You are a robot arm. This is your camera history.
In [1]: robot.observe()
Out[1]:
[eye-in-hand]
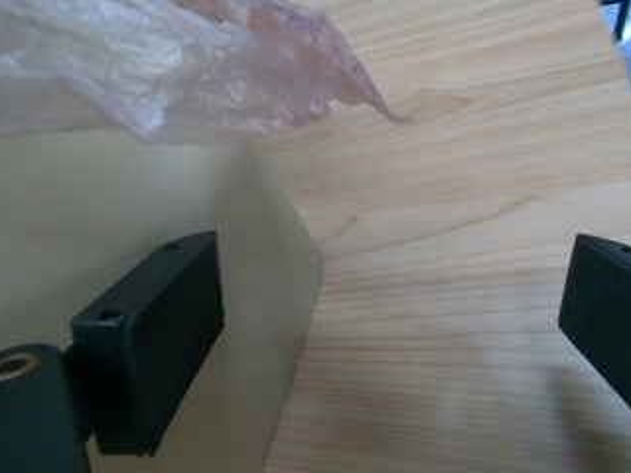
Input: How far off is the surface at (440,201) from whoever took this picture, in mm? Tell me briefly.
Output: The depth is 159 mm.
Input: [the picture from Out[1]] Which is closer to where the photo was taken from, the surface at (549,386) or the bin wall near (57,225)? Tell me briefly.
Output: The bin wall near (57,225), I think.
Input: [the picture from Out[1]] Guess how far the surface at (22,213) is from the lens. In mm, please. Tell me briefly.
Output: Close to 70 mm.
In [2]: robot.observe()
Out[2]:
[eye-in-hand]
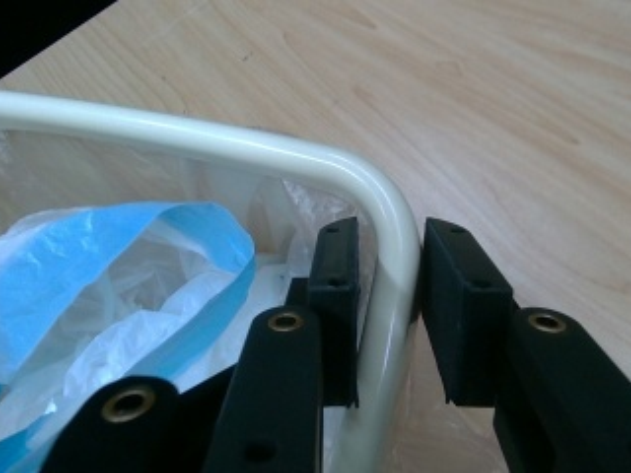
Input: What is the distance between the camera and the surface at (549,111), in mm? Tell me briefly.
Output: Roughly 265 mm from the viewpoint.
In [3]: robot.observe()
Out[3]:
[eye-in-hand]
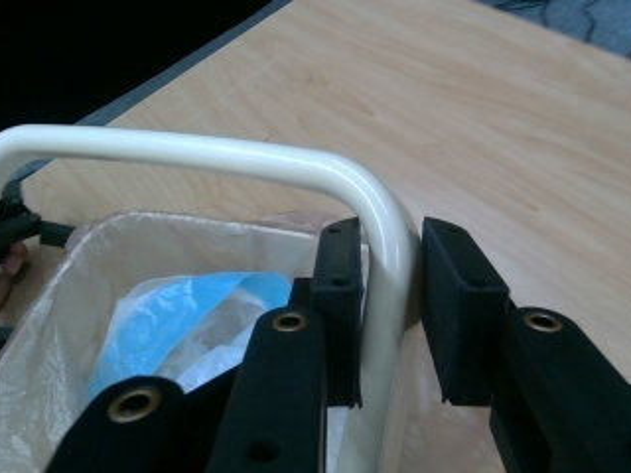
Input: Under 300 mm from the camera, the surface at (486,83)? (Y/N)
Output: N
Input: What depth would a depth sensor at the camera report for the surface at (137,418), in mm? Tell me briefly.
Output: Its depth is about 58 mm.
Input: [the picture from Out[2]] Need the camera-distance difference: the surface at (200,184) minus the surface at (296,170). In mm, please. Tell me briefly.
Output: 31 mm farther.
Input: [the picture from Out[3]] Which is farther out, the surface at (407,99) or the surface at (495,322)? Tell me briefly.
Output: Looks like the surface at (407,99).
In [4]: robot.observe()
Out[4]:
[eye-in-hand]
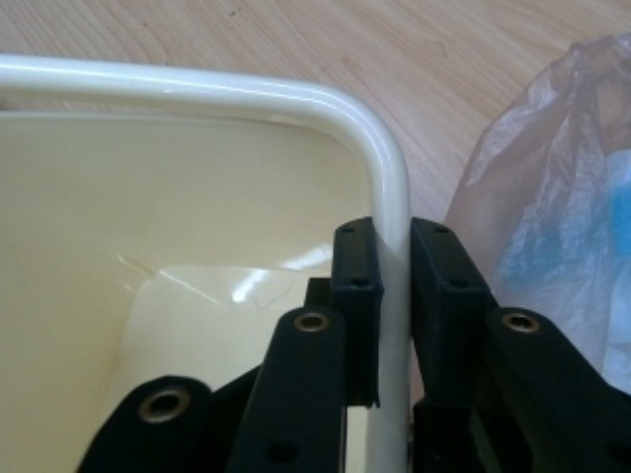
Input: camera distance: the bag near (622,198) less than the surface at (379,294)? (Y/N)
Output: N
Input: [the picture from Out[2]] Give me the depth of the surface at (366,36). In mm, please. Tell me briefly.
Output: The camera is 332 mm from the surface at (366,36).
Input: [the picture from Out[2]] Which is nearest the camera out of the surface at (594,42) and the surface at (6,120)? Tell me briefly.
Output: I'd say the surface at (6,120).
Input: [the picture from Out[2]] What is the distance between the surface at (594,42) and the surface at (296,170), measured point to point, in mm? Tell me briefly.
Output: Around 293 mm, point to point.
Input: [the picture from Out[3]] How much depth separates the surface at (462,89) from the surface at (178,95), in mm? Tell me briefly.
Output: Close to 100 mm.
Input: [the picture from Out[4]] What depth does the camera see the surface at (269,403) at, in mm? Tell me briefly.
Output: About 55 mm from the camera.
